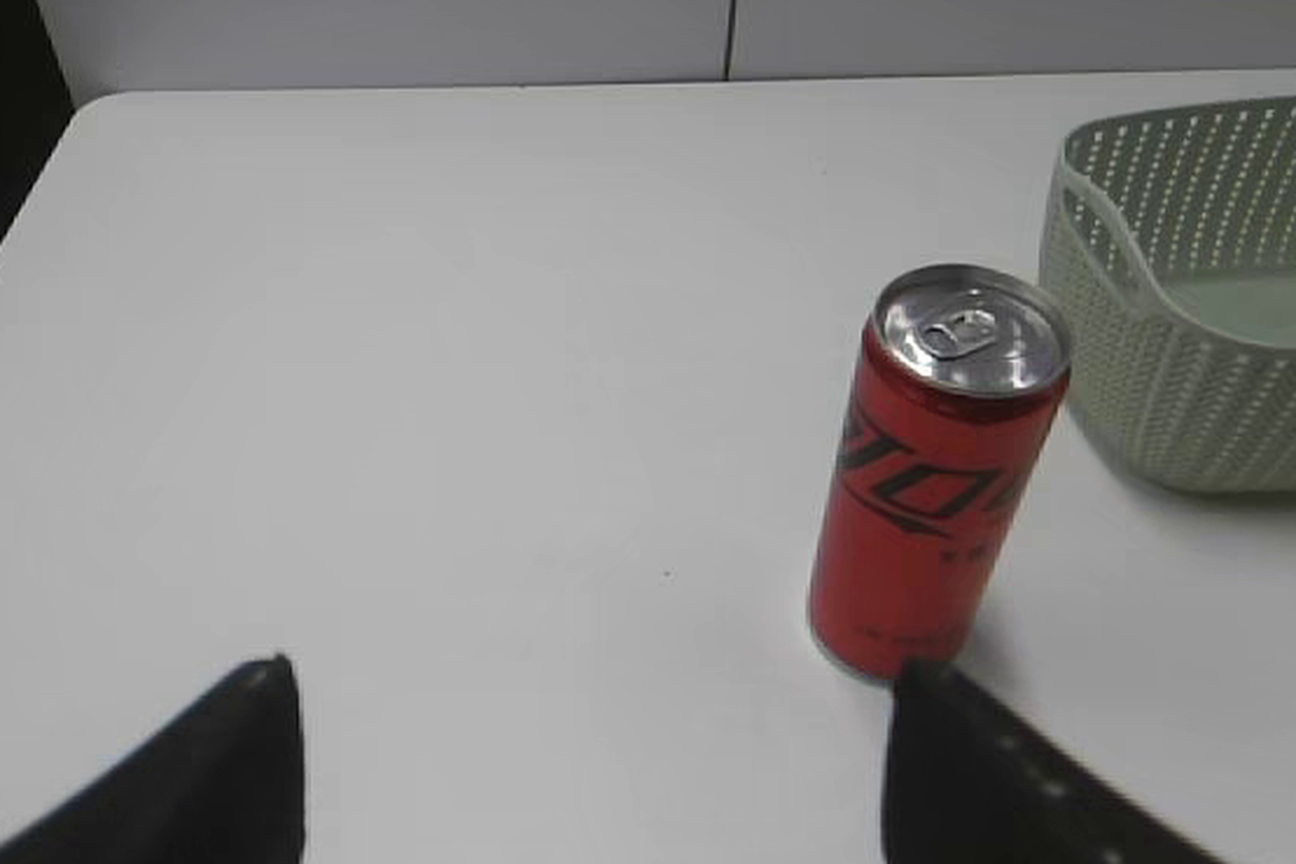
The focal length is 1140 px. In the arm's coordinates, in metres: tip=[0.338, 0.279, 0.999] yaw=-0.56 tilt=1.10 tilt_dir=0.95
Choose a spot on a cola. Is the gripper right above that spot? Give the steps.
Cola: pixel (935, 482)
Going straight down, the gripper lands: below the picture
Error right in the picture ~ 0.117 m
Error up in the picture ~ 0.157 m
Picture right, in the arm's axes = (cos(yaw), sin(yaw)) = (cos(-0.56), sin(-0.56)) = (0.847, -0.531)
Picture up, in the arm's axes = (-sin(yaw), cos(yaw)) = (0.531, 0.847)
Move = error right * picture right + error up * picture up = 0.117 * (0.847, -0.531) + 0.157 * (0.531, 0.847) = (0.182, 0.071) m
Target = tip + move = (0.338, 0.279) + (0.182, 0.071) = (0.520, 0.350) m
Distance to move = sqrt(0.182**2 + 0.071**2) = 0.195 m
Lined up (within 0.02 m)? 0.195 >= 0.02, so no
